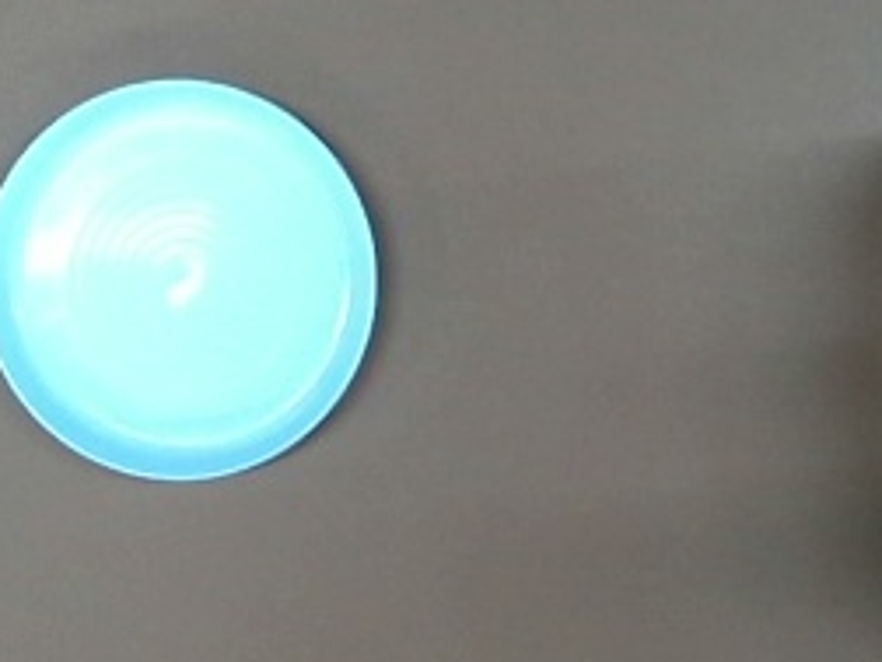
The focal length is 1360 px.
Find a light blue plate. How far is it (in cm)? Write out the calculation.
Pixel: (176, 253)
Endpoints: (178, 82), (178, 478)
Span in the image = 478 − 82 = 396 px
Physical span ≈ 18.4 cm
Depth = focal length × physical span ÷ span in the image = 1360 × 18.4 ÷ 396 = 63.2 cm
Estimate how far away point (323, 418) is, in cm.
64.6
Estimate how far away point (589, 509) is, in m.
0.65
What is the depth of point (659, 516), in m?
0.65
